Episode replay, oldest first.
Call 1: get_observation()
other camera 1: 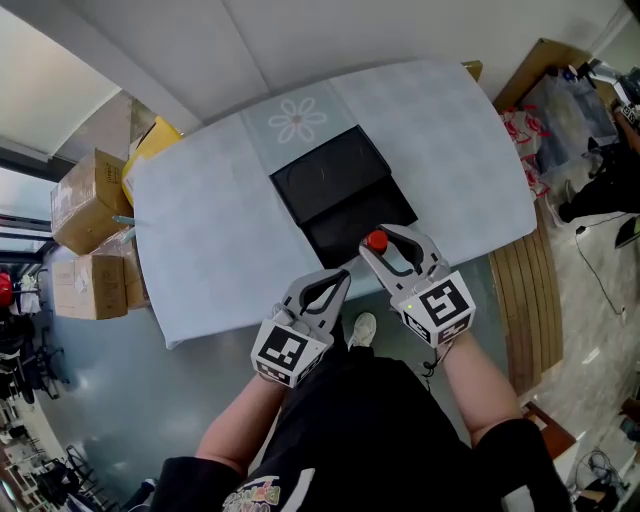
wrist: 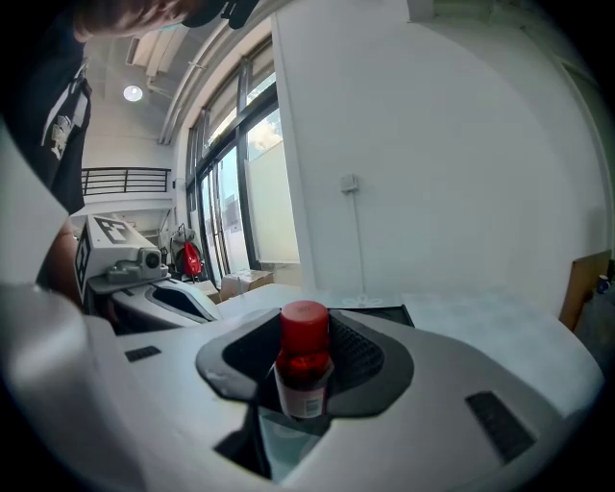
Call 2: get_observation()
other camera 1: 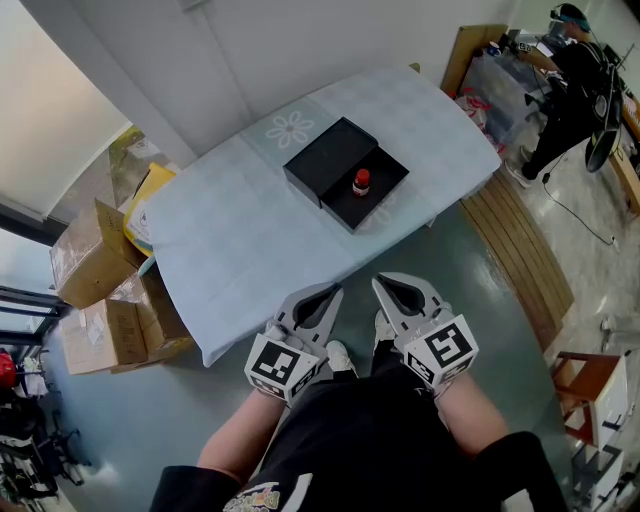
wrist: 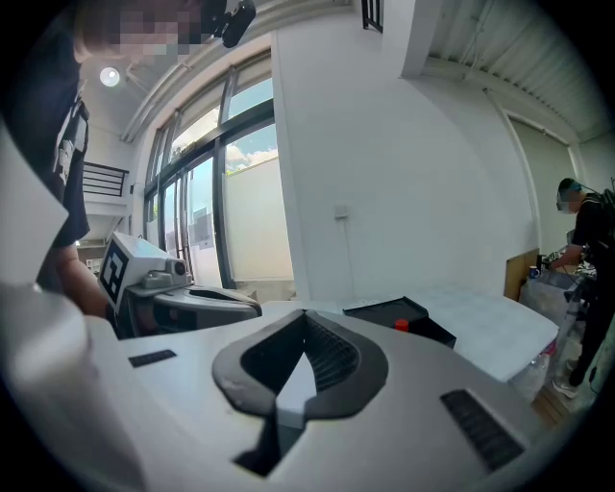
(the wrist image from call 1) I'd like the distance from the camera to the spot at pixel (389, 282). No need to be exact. About 666 mm
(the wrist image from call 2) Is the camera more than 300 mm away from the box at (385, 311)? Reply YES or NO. YES
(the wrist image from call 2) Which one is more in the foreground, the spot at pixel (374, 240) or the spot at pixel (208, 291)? The spot at pixel (208, 291)
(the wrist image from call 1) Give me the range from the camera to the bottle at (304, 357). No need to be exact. About 82 mm
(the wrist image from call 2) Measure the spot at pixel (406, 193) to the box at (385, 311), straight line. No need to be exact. About 775 mm
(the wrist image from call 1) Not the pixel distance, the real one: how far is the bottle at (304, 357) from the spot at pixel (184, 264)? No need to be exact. About 3366 mm
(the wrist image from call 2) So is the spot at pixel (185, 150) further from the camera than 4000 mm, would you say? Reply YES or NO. NO
